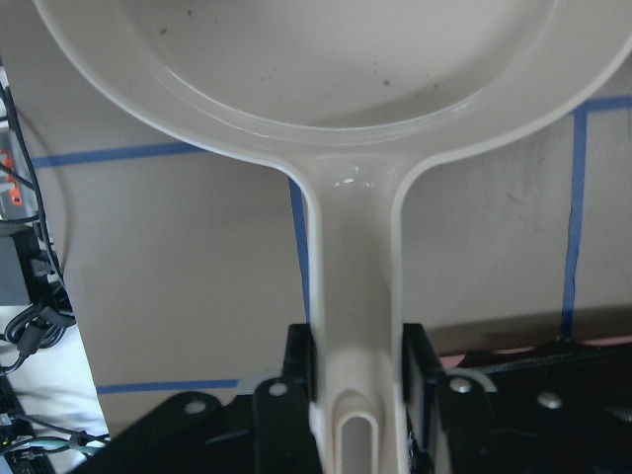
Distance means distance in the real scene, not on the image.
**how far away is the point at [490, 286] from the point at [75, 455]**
Best guess: 556 millimetres.

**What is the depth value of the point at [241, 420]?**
I'd say 104 millimetres.

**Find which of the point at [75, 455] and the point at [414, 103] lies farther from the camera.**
The farther one is the point at [75, 455].

